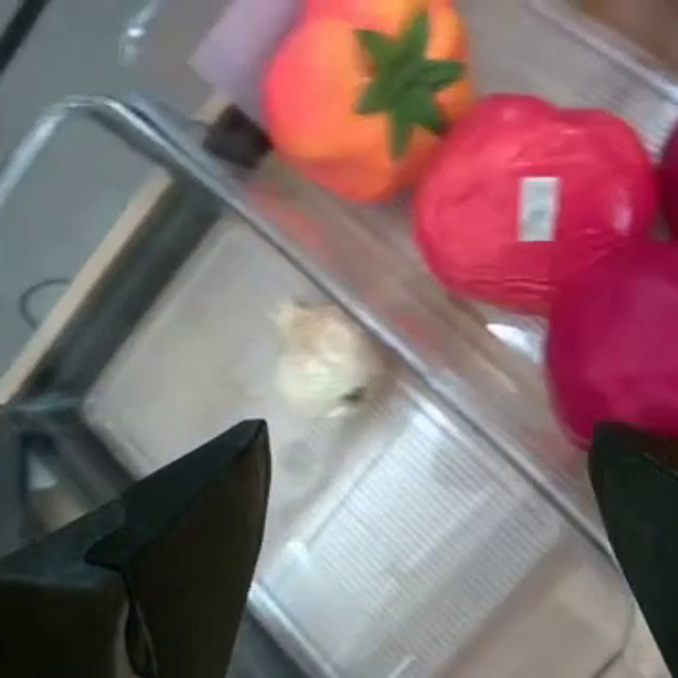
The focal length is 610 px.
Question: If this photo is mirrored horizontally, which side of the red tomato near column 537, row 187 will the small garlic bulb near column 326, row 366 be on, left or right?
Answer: Right

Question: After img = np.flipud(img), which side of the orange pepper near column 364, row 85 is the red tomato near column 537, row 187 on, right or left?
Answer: Right

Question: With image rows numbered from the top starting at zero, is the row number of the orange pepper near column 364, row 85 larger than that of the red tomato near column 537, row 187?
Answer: No

